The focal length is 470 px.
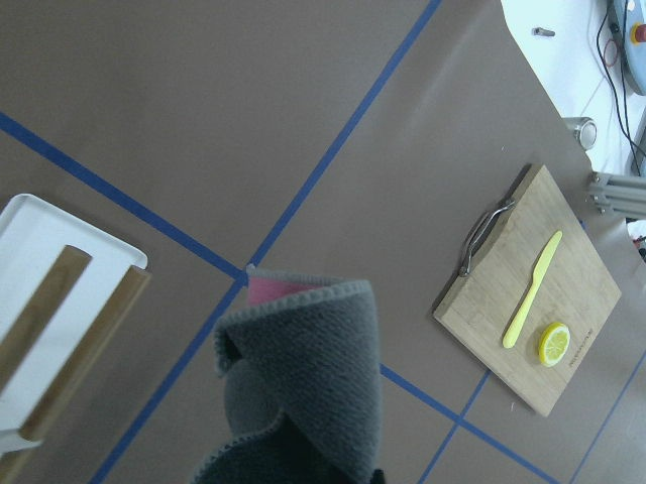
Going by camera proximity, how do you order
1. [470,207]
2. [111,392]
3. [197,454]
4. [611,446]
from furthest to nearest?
[611,446]
[470,207]
[197,454]
[111,392]

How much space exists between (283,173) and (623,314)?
700 millimetres

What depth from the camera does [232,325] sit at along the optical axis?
144 millimetres

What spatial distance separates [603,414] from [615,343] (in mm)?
144

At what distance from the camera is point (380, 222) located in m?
0.500

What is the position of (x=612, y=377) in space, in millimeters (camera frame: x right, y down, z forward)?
(521, 240, 843)

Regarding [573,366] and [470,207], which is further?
[573,366]

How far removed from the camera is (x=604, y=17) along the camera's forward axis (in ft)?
2.557

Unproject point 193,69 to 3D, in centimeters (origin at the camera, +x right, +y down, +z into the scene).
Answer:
(-10.3, -14.0, 37.3)

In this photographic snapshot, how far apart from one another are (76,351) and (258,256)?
0.616ft

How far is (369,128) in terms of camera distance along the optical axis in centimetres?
46.9

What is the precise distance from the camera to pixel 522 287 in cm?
62.6

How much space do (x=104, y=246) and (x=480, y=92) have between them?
1.393 feet

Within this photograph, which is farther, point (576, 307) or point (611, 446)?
point (611, 446)

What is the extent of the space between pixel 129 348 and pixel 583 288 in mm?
636

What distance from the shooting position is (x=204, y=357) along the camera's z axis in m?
0.432

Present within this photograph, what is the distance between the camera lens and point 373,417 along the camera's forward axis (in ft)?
0.462

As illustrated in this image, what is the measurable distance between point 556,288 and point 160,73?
58.4 centimetres

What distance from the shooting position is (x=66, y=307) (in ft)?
1.192

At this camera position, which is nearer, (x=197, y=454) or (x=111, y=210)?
(x=111, y=210)

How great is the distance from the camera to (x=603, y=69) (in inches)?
31.69

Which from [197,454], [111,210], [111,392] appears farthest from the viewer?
[197,454]

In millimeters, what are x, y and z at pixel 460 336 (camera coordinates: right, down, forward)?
(171, 114, 586)
